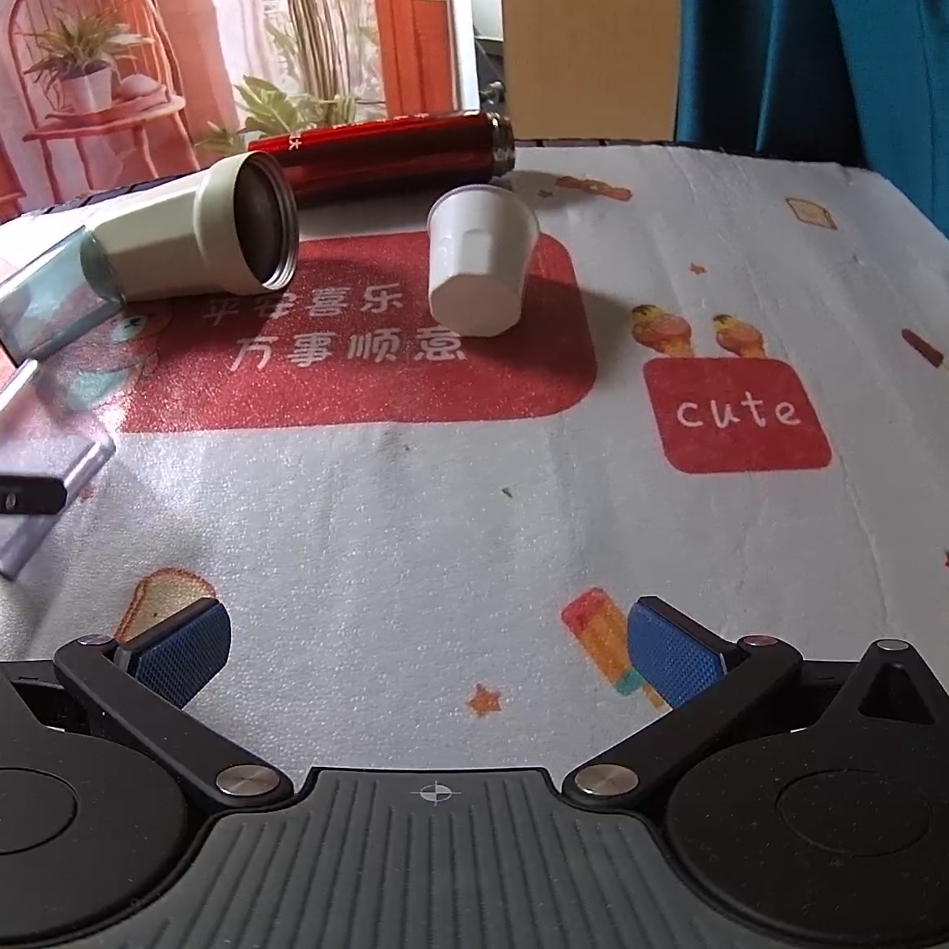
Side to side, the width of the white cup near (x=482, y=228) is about 5 cm.
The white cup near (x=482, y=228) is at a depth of 30 cm.
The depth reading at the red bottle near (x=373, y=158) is 40 cm.
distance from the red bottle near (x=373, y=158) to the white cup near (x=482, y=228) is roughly 16 cm
